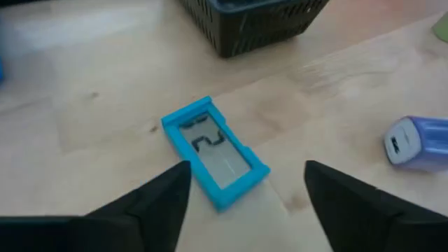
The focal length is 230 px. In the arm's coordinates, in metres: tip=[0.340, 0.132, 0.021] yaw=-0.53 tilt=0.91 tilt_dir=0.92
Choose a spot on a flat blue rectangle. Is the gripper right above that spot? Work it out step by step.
Flat blue rectangle: at (213, 151)
Going straight down, the gripper lands at: (241, 177)
Offset right in the picture ~ -0.015 m
Offset up in the picture ~ 0.016 m
Picture right, in the arm's axes = (cos(yaw), sin(yaw)) = (cos(-0.53), sin(-0.53)) = (0.863, -0.506)
Picture up, in the arm's axes = (-sin(yaw), cos(yaw)) = (0.506, 0.863)
Move = offset right * picture right + offset up * picture up = -0.015 * (0.863, -0.506) + 0.016 * (0.506, 0.863) = (-0.005, 0.021) m
Goal = tip + move = (0.340, 0.132) + (-0.005, 0.021) = (0.335, 0.153) m
Length of the move = sqrt((-0.005)**2 + 0.021**2) = 0.022 m
Lined up (within 0.02 m)? 0.022 >= 0.02, so no
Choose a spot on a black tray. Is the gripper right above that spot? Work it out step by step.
Black tray: at (253, 25)
Going straight down, the gripper lands at: (241, 177)
Offset right in the picture ~ 0.008 m
Offset up in the picture ~ 0.102 m
Picture right, in the arm's axes = (cos(yaw), sin(yaw)) = (cos(-0.53), sin(-0.53)) = (0.863, -0.506)
Picture up, in the arm's axes = (-sin(yaw), cos(yaw)) = (0.506, 0.863)
Move = offset right * picture right + offset up * picture up = 0.008 * (0.863, -0.506) + 0.102 * (0.506, 0.863) = (0.059, 0.084) m
Goal = tip + move = (0.340, 0.132) + (0.059, 0.084) = (0.399, 0.216) m
Length of the move = sqrt(0.059**2 + 0.084**2) = 0.103 m
Lined up (within 0.02 m)? 0.103 >= 0.02, so no
